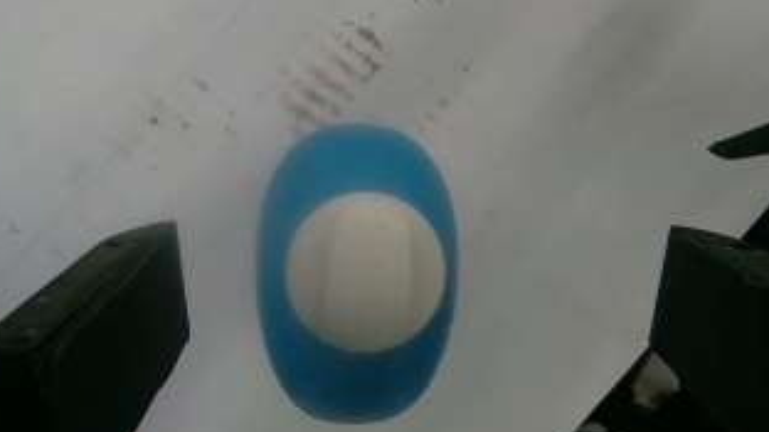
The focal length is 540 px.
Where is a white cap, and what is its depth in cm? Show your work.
Pixel: (368, 272)
Edges: (366, 193), (366, 351)
Apparent size = 351 - 193 = 158 px
Real size ~ 3.2 cm
Distance = focal length * real size / apparent size = 540 * 3.2 / 158 = 10.9 cm
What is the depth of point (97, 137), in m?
0.286
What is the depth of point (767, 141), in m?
0.194
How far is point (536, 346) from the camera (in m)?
0.307
